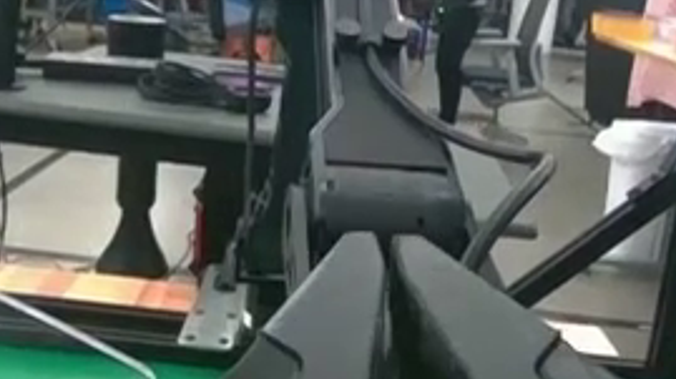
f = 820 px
> For this image, determine the depth of the point at [229, 227]. (in centimetres) Round it.
111
> When you look at this picture and think about how far things are from the camera, which would you say is nearer, the point at [385, 23] or the point at [245, 330]?
point at [385, 23]
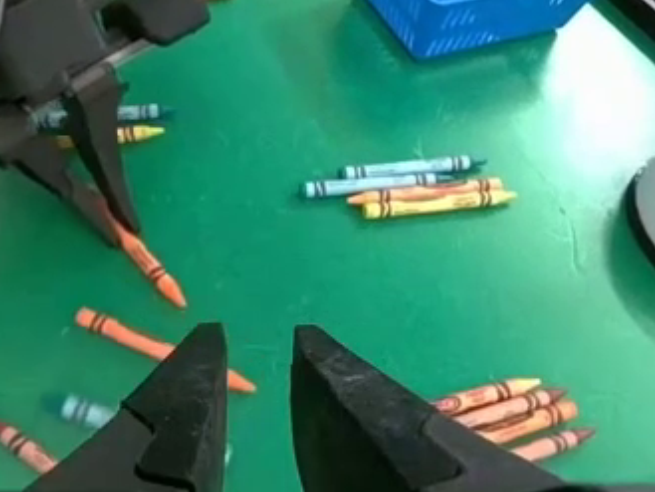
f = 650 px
> For this image, determine the depth of the point at [68, 154]. (in centimetres) Round it.
36
> When you look at this picture and think about how far things are from the camera, which would you say is nearer, the point at [452, 401] or the point at [311, 106]?
point at [452, 401]
